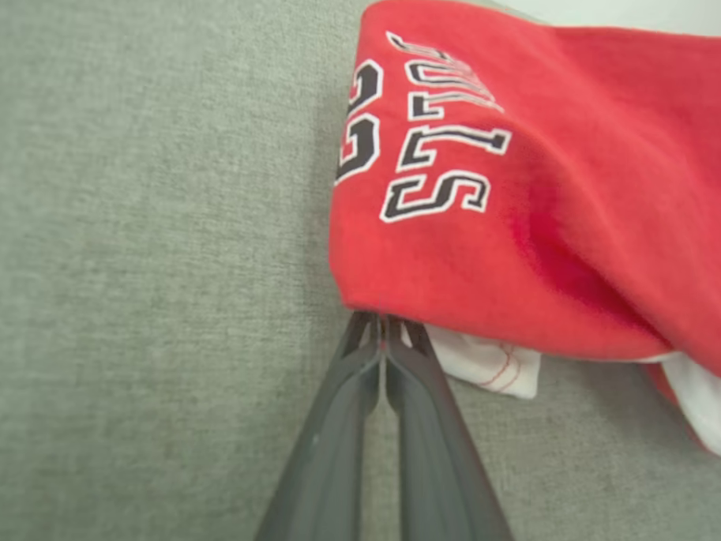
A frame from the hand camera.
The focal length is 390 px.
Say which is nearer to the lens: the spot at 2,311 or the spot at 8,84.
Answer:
The spot at 2,311.
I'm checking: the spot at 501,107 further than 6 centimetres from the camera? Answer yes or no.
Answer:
Yes.
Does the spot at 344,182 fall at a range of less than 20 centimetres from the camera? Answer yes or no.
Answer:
Yes.
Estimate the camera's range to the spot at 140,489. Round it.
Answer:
8 centimetres.
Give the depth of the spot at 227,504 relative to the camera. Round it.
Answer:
8 centimetres.
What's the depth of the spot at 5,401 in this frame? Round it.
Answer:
8 centimetres.
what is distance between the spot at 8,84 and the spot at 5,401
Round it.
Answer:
9 centimetres.
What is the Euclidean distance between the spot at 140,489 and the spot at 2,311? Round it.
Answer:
5 centimetres.
